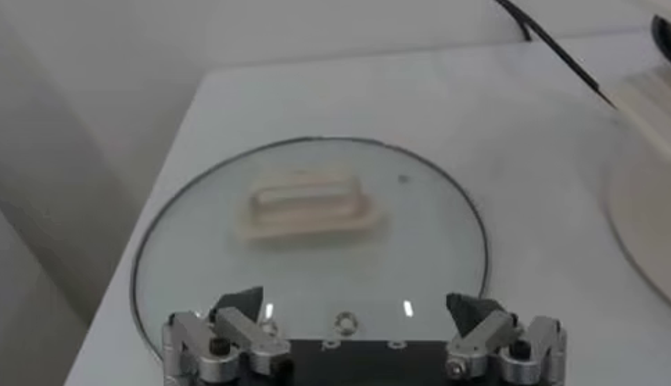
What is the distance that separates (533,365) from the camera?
149 mm

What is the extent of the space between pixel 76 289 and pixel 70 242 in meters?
0.136

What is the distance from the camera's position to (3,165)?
69.7 cm

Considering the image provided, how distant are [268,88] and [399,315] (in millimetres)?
355

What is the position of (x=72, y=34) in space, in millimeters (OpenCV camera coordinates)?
(-337, -203, 576)

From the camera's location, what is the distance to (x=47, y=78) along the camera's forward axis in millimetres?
612

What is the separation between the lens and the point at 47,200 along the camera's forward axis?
0.743 m

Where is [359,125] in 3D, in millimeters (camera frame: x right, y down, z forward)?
(26, -71, 484)

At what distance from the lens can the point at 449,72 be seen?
556mm

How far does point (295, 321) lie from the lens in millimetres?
307

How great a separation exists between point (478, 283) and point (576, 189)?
141 millimetres

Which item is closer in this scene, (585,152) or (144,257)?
(144,257)

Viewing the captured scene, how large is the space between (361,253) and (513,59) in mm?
375

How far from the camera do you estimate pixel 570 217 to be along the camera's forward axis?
363 mm

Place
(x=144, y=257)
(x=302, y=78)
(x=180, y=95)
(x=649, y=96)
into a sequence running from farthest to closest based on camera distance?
(x=180, y=95) > (x=302, y=78) > (x=144, y=257) > (x=649, y=96)

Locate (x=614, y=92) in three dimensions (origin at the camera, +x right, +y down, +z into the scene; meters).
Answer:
(0.160, -0.058, 0.261)

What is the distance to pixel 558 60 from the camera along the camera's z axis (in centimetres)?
56.3

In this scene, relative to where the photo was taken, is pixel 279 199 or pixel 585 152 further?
pixel 585 152

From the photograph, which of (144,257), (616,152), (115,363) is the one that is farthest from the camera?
(616,152)

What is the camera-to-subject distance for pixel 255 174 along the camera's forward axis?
42.6 centimetres

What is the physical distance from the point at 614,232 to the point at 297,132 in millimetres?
303

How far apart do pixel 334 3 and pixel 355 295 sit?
401 millimetres
